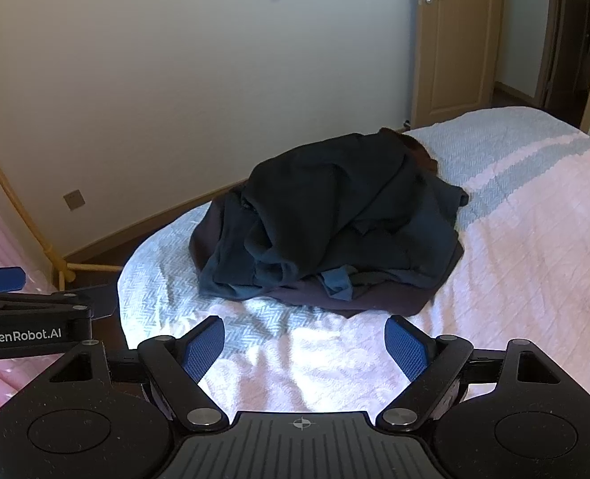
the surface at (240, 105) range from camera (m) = 1.167
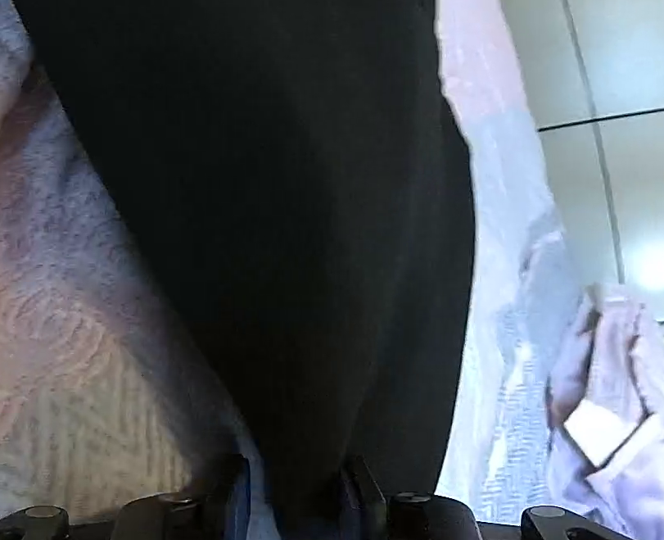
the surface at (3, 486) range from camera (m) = 0.092
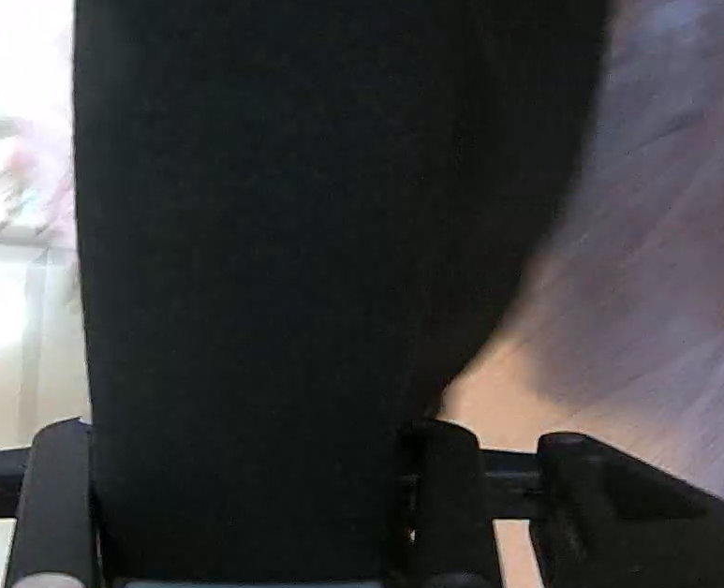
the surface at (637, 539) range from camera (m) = 0.068
